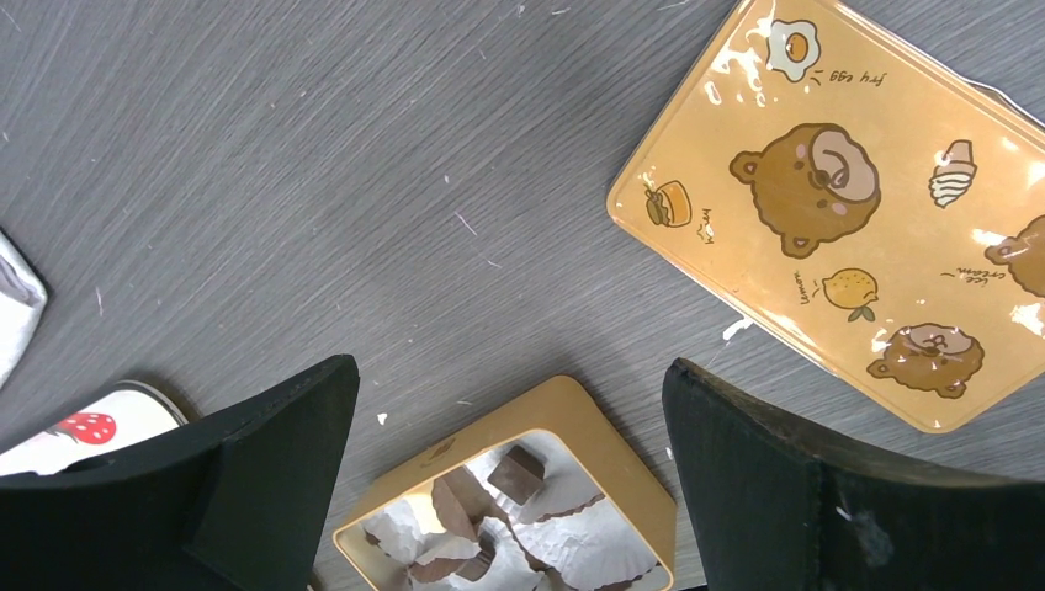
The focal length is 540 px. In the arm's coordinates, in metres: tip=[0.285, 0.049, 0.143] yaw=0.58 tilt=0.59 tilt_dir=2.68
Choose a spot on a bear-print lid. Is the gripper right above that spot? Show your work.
Bear-print lid: pixel (832, 179)
Where the gripper would land: (593, 246)
Gap right in the image ≈ 0.098 m
Gap up in the image ≈ 0.040 m
Image right, in the arm's axes = (cos(yaw), sin(yaw)) = (cos(0.58), sin(0.58)) = (0.836, 0.548)
Image up, in the arm's axes = (-sin(yaw), cos(yaw)) = (-0.548, 0.836)
Move = gap right * image right + gap up * image up = 0.098 * (0.836, 0.548) + 0.040 * (-0.548, 0.836) = (0.060, 0.087) m
New position = tip + move = (0.285, 0.049) + (0.060, 0.087) = (0.345, 0.136) m
Length of the move = sqrt(0.060^2 + 0.087^2) = 0.106 m
Lined up (within 0.02 m)? 0.106 >= 0.02, so no
